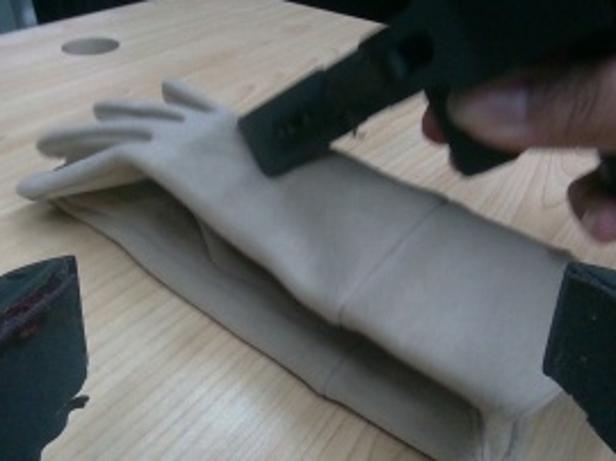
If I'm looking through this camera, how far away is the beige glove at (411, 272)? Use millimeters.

It's 155mm away.

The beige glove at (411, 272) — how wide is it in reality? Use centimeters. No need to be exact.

About 8cm, judging by the image.

